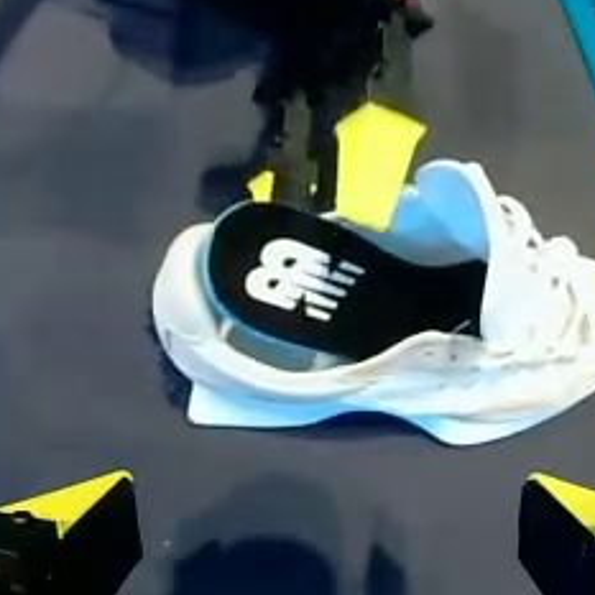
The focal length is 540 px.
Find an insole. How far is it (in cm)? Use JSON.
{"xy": [292, 274], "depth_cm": 23.2}
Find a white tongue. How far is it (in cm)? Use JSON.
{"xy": [458, 195], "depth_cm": 20.4}
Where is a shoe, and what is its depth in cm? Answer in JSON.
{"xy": [453, 323], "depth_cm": 23.3}
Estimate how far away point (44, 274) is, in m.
0.330
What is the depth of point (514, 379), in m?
0.267
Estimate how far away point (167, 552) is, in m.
0.267
